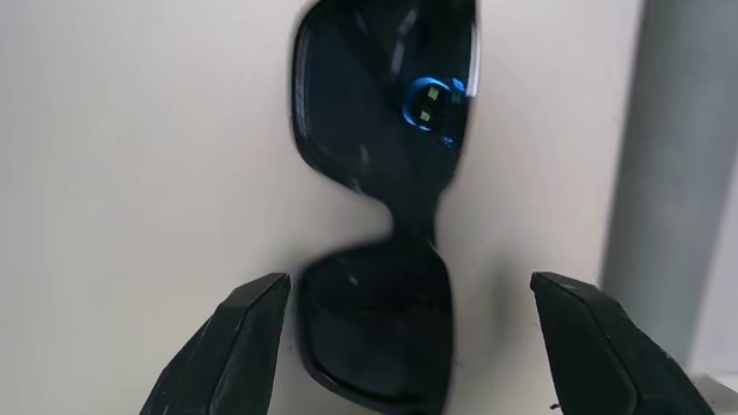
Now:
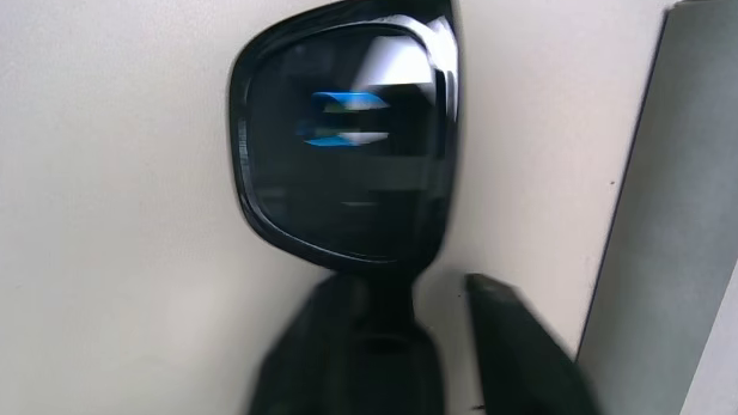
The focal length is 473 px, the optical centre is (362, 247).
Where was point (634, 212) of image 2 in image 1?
[637, 143]
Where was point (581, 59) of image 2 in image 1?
[575, 11]
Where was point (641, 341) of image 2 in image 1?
[655, 257]
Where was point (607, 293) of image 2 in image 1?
[620, 221]
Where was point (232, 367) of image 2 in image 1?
hidden
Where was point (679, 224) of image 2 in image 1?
[677, 145]
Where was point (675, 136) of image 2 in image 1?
[665, 70]
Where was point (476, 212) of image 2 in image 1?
[495, 151]
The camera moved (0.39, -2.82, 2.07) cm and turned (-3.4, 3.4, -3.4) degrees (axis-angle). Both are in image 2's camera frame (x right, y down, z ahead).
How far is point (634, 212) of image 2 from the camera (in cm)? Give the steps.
In image 1: (637, 143)
Lens distortion: small
With the camera's turn undone = (637, 143) rotated by (3.4, -3.4, 3.4) degrees = (610, 133)
Parallax in y = 133 - 212 = -79 px
Pixels from centre = 133 - 247 = -114 px
Depth = (focal length * move down - pixels from centre * move ahead) / parallax = (473 * (-2.82) - (-114) * 2.07) / (-79) = (-1333.86 - (-235.98)) / (-79) = -1097.88 / (-79) = 13.9 cm
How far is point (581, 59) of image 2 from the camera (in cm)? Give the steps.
In image 1: (575, 11)
Lens distortion: small
With the camera's turn undone = (575, 11) rotated by (3.4, -3.4, 3.4) degrees = (562, -6)
Parallax in y = -6 - 59 = -65 px
Pixels from centre = -6 - 247 = -253 px
Depth = (focal length * move down - pixels from centre * move ahead) / parallax = (473 * (-2.82) - (-253) * 2.07) / (-65) = (-1333.86 - (-523.71)) / (-65) = -810.15 / (-65) = 12.5 cm
